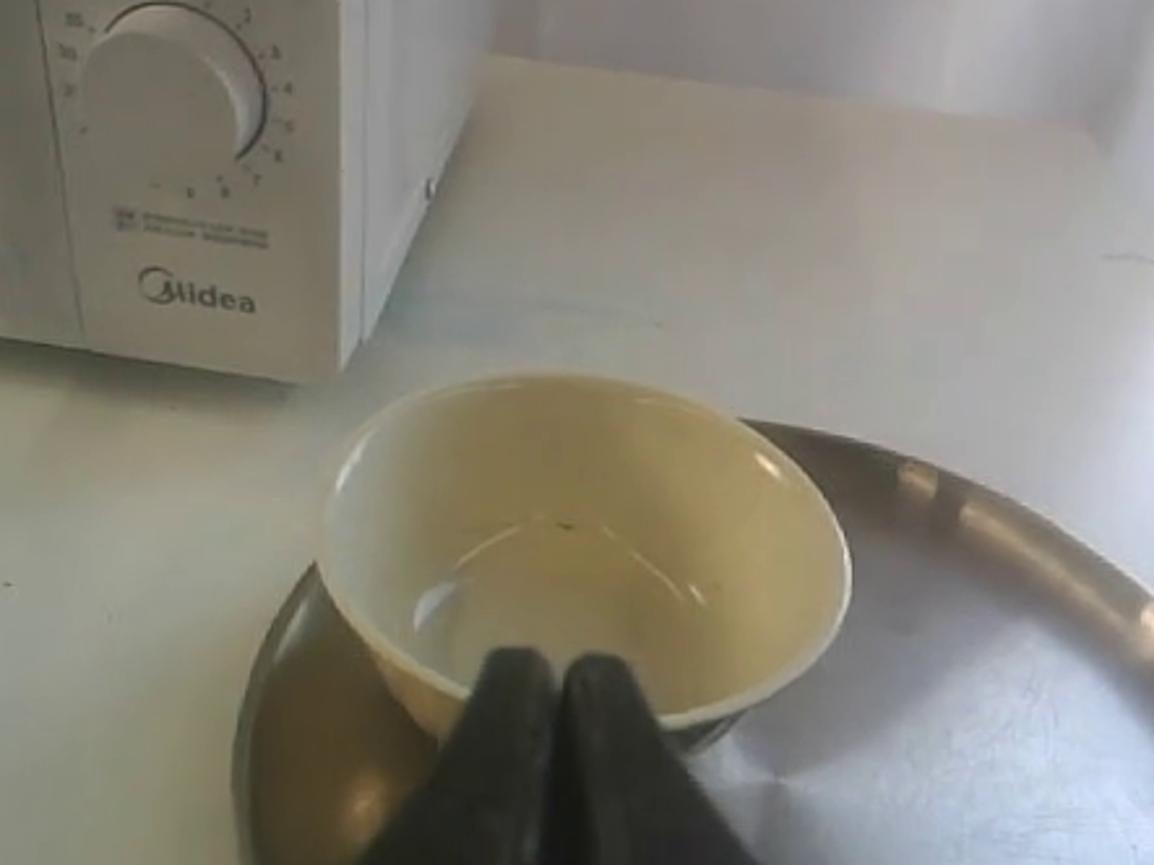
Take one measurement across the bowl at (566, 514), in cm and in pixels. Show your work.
Physical size ≈ 12.0 cm
Edges: (318, 559), (845, 548)
Size in pixels = √((845 − 318)² + (559 − 548)²) = 527 px
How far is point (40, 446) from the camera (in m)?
0.394
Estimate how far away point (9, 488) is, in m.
0.376
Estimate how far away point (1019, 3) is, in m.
0.687
